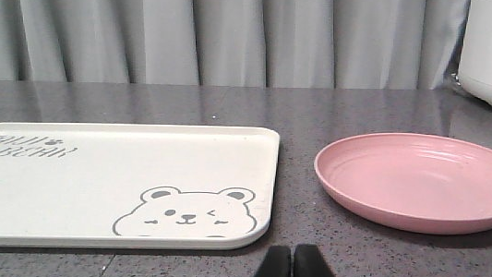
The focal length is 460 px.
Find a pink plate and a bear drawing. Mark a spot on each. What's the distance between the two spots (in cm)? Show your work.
Pink plate: at (405, 181), depth ≈ 45.2 cm
Bear drawing: at (169, 211), depth ≈ 39.4 cm
Gap across the image ≈ 21.9 cm
Depth gap = 45.2 - 39.4 = 5.8 cm
Straight-line distance = sqrt(gap across the image^2 + depth gap^2) = sqrt(21.9^2 + 5.8^2) = 22.7 cm
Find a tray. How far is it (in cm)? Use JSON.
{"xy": [130, 186], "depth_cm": 44.1}
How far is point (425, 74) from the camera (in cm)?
85.2
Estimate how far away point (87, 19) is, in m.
0.835
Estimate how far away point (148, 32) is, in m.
0.826
